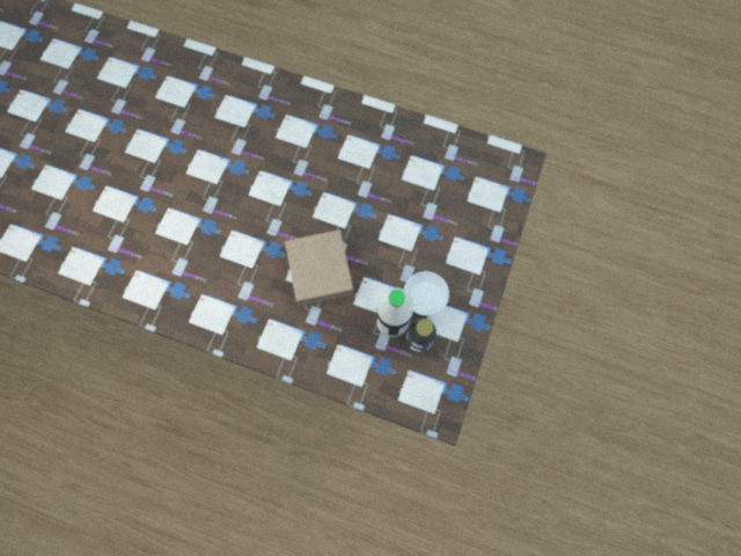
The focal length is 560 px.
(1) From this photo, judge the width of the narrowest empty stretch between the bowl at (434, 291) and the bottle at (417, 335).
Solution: roughly 0.02 meters
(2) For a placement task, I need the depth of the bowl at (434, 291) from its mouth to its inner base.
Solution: roughly 0.02 meters
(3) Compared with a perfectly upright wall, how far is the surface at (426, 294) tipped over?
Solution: roughly 90°
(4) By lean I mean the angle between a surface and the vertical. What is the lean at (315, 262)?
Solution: roughly 90°
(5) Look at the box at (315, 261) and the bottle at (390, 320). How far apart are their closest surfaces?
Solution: roughly 0.07 meters
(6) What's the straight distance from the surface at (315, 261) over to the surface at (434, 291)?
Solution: roughly 0.26 meters
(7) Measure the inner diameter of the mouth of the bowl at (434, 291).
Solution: roughly 0.09 meters
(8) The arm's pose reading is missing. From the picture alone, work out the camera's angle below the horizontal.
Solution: roughly 73°
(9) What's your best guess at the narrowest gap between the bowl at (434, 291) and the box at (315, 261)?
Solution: roughly 0.10 meters
